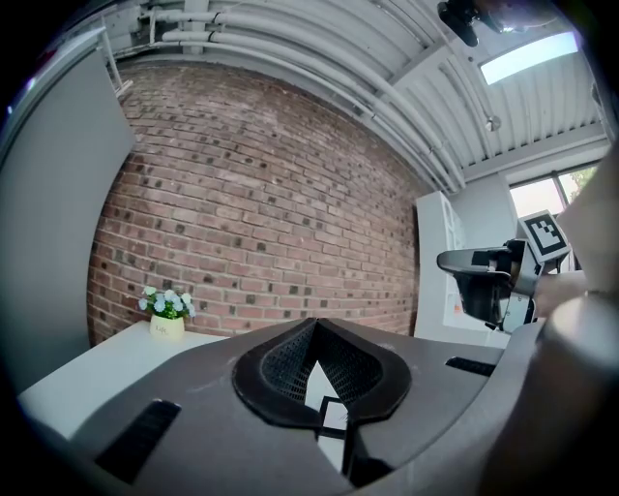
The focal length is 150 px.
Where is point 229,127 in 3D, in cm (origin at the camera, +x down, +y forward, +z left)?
(-66.9, 61.8, 46.4)

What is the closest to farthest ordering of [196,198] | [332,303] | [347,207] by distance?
[196,198] → [332,303] → [347,207]

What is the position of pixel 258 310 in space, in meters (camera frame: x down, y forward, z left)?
(0.286, 0.607, 0.243)

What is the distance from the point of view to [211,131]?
1.873ft

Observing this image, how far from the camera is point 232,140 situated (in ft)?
2.044

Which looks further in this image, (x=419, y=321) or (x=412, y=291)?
(x=412, y=291)

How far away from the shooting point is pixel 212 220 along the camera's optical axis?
0.562 metres

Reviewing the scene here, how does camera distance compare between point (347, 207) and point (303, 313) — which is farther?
point (347, 207)

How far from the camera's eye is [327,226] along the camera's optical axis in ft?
2.707

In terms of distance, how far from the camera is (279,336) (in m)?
0.077

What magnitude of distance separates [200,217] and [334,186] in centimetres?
75.5

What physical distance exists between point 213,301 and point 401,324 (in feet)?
4.506

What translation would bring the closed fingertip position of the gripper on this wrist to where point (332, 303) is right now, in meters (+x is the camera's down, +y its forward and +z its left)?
(0.263, 0.672, -0.100)

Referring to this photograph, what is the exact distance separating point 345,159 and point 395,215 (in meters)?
0.630

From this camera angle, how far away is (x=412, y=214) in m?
1.327

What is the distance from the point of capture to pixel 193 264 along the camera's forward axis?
20.06 inches

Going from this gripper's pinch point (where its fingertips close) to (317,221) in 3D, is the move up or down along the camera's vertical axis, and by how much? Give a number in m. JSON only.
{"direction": "up", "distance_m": 0.195}

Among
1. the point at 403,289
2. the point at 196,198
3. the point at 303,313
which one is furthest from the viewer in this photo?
the point at 403,289

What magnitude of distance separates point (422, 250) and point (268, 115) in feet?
5.320

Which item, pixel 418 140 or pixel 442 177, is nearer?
pixel 418 140

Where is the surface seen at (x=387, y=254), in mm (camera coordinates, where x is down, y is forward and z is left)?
(56, 1046, -568)

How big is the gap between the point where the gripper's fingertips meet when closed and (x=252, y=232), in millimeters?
610

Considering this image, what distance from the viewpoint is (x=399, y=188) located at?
1.277m

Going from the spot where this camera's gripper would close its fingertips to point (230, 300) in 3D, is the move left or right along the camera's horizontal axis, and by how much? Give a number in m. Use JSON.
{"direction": "left", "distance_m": 0.360}

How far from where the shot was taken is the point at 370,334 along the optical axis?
7.8 centimetres

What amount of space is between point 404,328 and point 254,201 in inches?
59.46

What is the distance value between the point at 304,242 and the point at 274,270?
20.8cm
